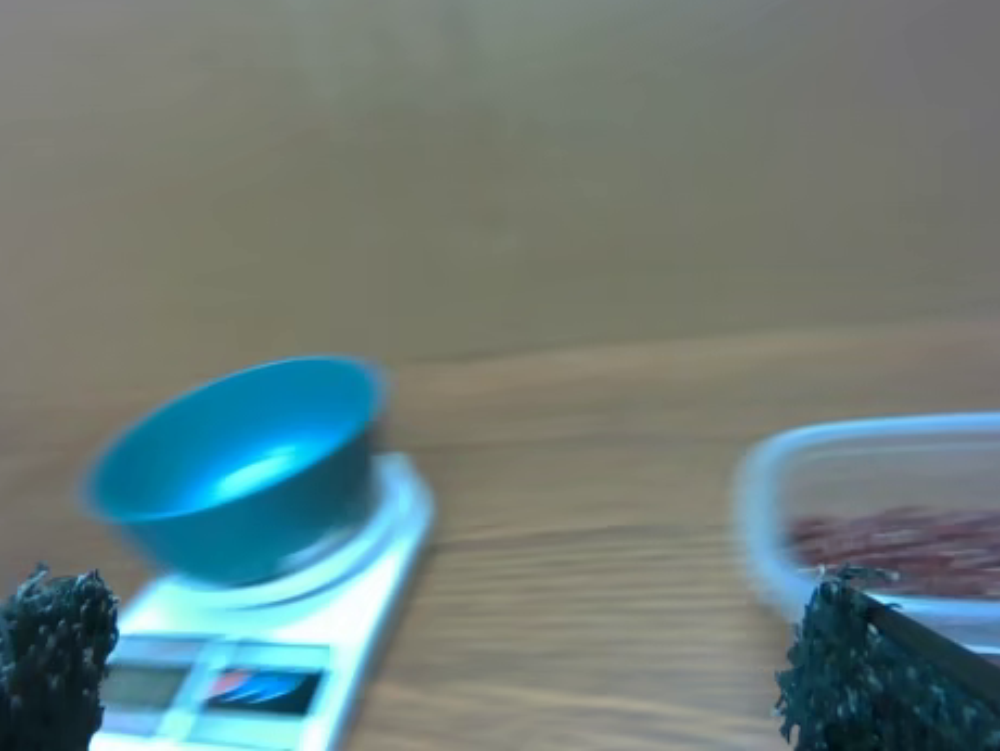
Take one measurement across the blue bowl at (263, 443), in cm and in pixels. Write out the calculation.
Physical size: about 15.1 cm
Opposite edges: (137, 545), (381, 383)
Apparent size = sqrt((381 - 137)^2 + (545 - 383)^2) = 293 px
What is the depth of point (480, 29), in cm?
54.5
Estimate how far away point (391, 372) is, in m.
0.686
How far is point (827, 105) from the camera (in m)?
0.499
